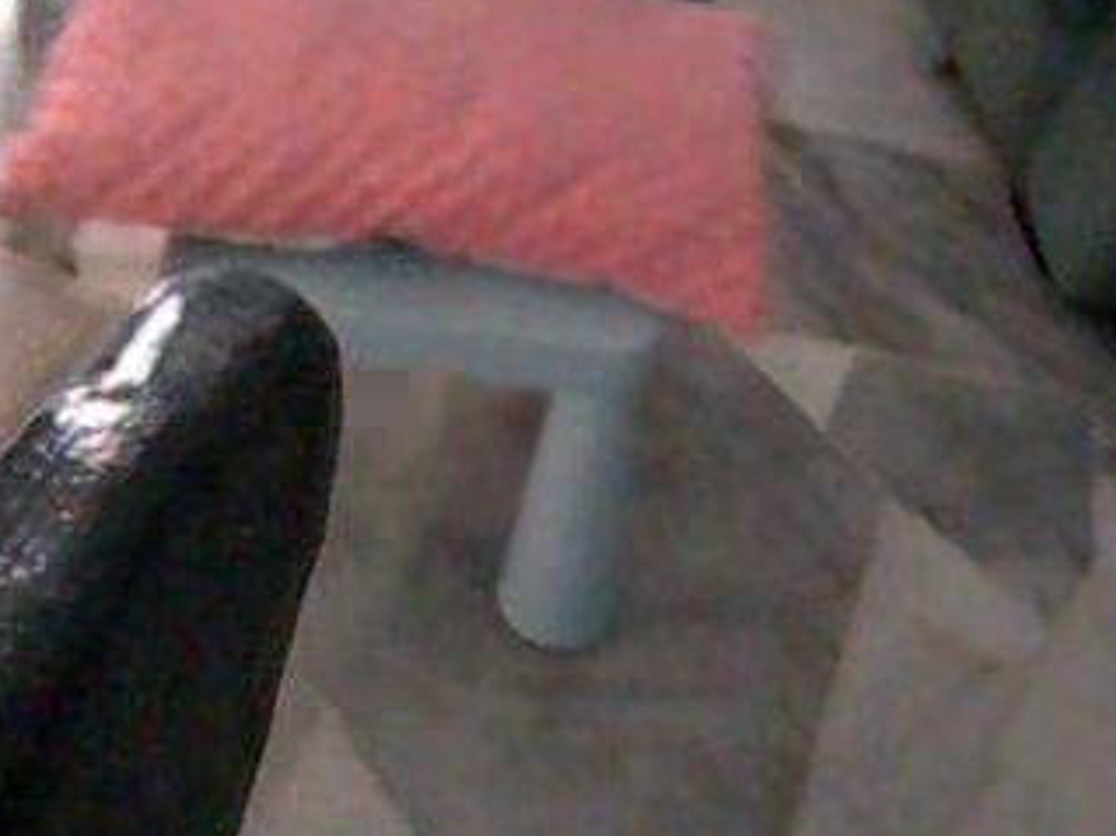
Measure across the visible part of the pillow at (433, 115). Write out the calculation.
Real size ≈ 38.4 cm
Opposite edges: (51, 56), (760, 167)
Size in the image = √((760 − 51)² + (167 − 56)²) = 718 px
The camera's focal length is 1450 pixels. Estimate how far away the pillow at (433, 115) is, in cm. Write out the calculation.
Depth = focal length × real size ÷ size in the image = 1450 × 38.4 ÷ 718 = 77.5 cm
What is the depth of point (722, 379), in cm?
115.2
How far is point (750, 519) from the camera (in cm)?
105.9
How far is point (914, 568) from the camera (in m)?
1.062
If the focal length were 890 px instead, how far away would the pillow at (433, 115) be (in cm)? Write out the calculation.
Depth = focal length × real size ÷ size in the image = 890 × 38.4 ÷ 718 = 47.6 cm
